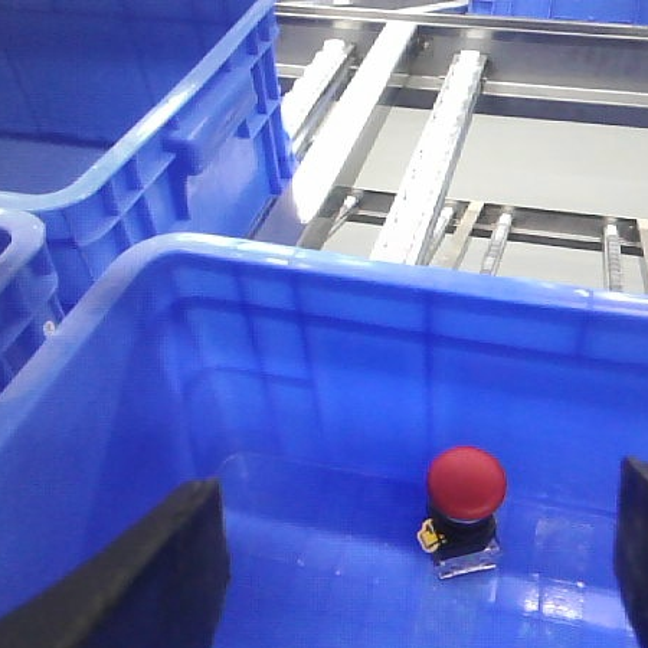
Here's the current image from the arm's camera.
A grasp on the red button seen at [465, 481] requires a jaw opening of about 0.037 metres.
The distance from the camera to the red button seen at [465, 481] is 0.331 metres.
